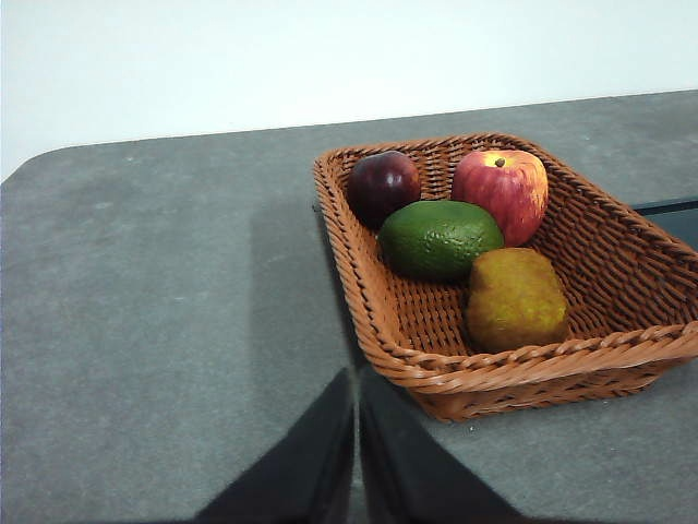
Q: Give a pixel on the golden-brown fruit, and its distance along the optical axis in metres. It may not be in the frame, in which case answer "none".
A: (x=516, y=298), 0.260 m
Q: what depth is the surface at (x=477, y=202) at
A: roughly 0.354 m
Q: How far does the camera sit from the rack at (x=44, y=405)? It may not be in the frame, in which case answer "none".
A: none
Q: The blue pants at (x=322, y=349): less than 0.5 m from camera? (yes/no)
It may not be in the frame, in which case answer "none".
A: none
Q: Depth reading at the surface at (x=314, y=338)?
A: roughly 0.319 m
